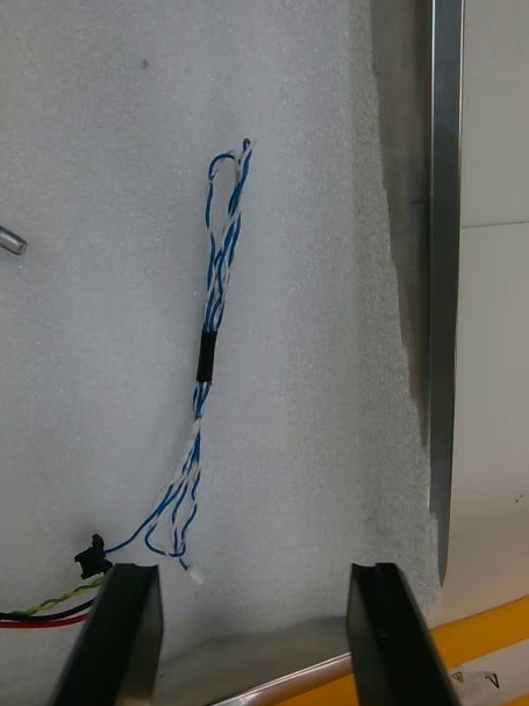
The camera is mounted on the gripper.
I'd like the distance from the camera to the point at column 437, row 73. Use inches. 5.3 in.
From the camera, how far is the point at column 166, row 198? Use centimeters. 14.2 cm.
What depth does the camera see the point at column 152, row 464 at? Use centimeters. 16.2 cm.
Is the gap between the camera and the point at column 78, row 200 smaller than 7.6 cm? No.
